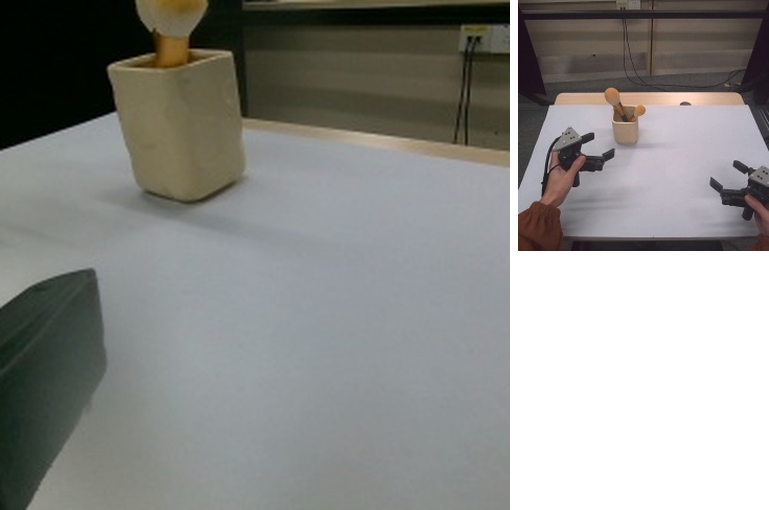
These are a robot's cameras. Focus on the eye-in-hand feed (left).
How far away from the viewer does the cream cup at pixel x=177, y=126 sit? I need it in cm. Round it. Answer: 35
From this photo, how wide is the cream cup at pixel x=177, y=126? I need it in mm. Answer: 95
